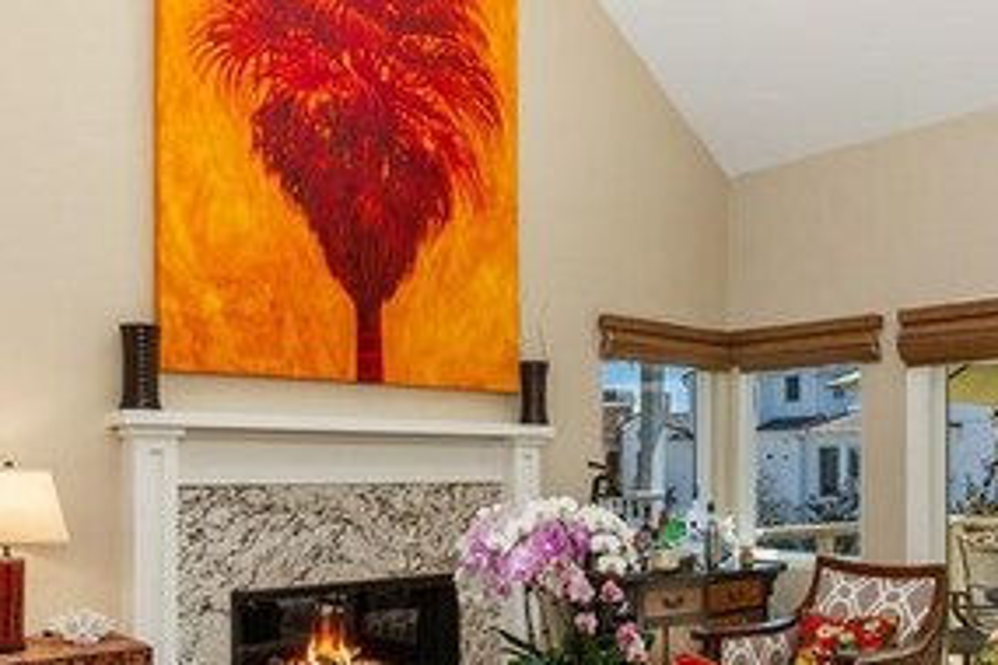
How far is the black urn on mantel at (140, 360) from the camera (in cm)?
355.5
